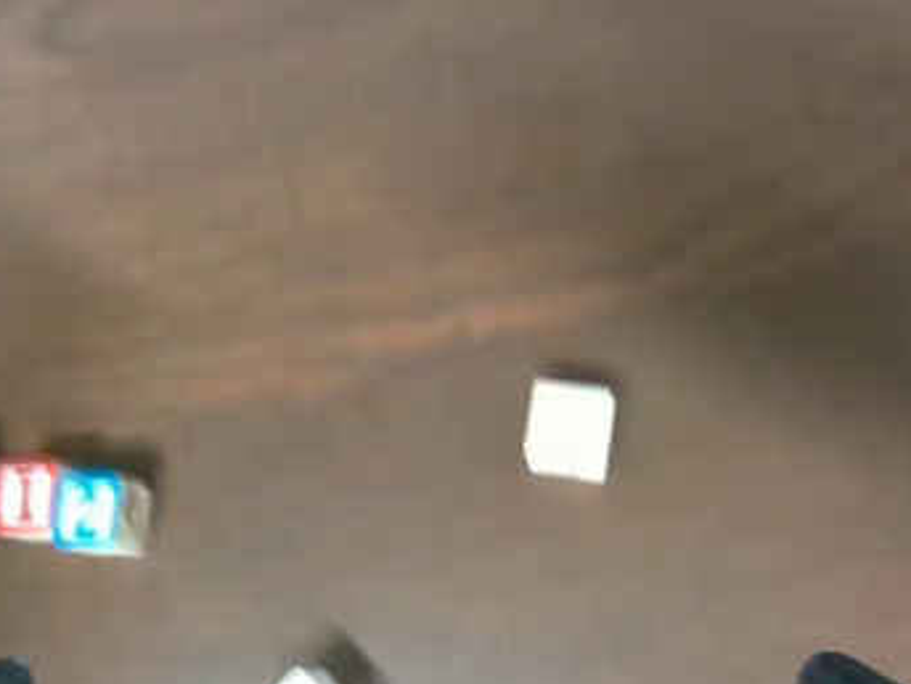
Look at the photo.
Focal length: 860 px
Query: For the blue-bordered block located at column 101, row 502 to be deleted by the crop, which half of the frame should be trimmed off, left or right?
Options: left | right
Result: left
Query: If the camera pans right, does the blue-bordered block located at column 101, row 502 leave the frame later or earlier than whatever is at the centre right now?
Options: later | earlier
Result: earlier
